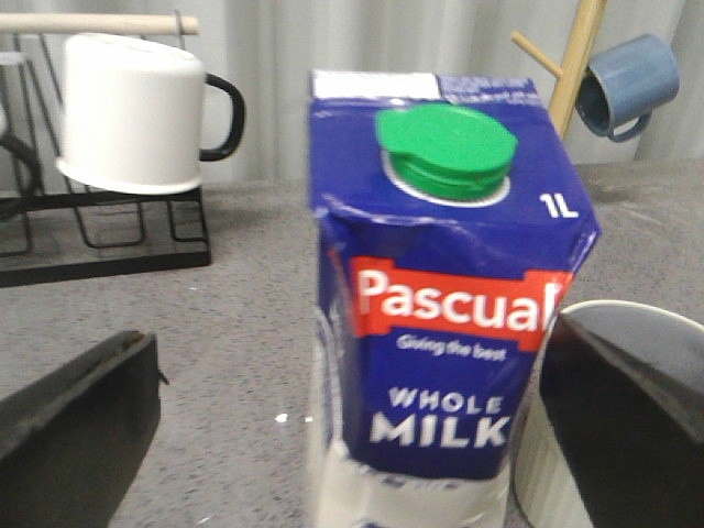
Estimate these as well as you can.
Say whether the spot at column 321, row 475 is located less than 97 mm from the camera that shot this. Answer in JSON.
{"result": false}
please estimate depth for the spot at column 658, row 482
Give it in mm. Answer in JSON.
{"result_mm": 76}
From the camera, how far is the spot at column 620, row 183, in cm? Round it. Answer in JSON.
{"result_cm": 70}
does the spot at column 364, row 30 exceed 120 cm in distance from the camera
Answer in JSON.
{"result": false}
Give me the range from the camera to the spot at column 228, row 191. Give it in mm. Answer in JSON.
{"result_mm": 546}
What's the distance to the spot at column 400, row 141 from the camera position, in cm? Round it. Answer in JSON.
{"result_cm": 12}
